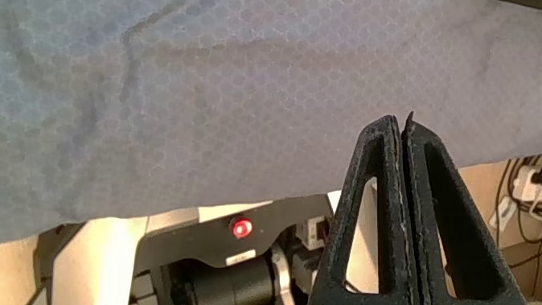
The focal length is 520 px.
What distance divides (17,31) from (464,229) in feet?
0.652

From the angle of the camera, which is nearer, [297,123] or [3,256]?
[297,123]

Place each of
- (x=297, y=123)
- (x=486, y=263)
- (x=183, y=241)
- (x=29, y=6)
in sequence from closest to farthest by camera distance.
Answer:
1. (x=486, y=263)
2. (x=29, y=6)
3. (x=297, y=123)
4. (x=183, y=241)

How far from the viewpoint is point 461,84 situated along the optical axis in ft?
1.142

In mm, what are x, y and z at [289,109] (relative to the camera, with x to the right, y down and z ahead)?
(11, -25, 302)

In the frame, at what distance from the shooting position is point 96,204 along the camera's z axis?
299mm

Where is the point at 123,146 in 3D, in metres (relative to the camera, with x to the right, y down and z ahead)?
(-0.071, -0.003, 0.271)

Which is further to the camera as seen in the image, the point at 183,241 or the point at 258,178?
the point at 183,241

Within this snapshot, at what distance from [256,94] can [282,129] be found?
0.104 ft

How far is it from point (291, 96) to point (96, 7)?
0.110 metres

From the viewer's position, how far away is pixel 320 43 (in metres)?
0.286

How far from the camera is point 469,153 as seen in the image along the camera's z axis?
0.393 metres

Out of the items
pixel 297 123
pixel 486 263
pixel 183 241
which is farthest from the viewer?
pixel 183 241

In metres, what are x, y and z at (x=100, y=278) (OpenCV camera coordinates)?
(-0.186, 0.141, 0.617)

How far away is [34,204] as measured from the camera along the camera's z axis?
0.274 meters

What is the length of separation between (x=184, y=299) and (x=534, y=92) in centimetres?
55.5

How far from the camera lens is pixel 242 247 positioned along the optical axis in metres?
0.697

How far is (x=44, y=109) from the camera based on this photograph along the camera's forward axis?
0.244 m

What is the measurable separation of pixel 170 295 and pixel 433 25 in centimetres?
58.0

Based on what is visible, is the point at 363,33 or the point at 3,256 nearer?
the point at 363,33

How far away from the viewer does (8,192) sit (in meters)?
0.263

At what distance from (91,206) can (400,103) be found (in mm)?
194

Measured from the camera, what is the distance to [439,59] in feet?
1.077
